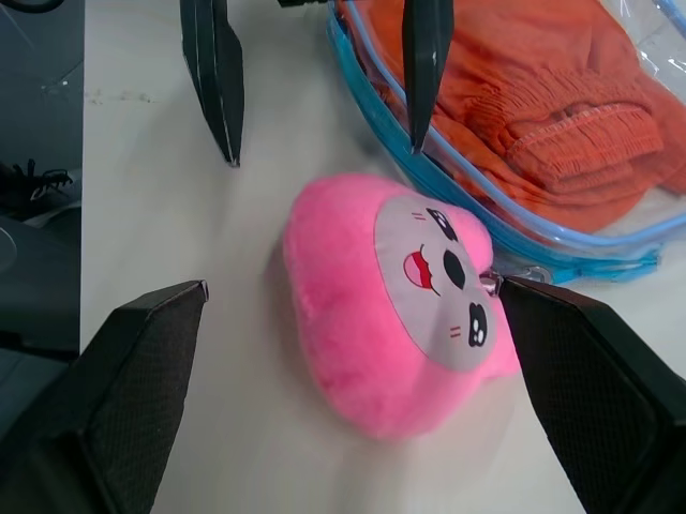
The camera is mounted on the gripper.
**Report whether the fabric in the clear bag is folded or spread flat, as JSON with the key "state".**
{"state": "folded"}

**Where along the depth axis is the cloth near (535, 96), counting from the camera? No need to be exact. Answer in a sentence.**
From where the picture was taken, the cloth near (535, 96) is about 24 cm away.

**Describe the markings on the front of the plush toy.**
It has a pale oval face with black eyes, an open red mouth and small red cheek lines.

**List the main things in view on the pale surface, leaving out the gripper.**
There is a pink plush toy with a face and a clear, blue-edged plastic bag holding orange fabric.

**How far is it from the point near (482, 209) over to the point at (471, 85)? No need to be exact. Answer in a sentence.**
From the point near (482, 209) to the point at (471, 85) it is 9 cm.

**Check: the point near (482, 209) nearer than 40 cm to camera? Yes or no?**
yes

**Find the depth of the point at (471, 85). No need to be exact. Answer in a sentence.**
In camera coordinates, the point at (471, 85) has a depth of 24 cm.

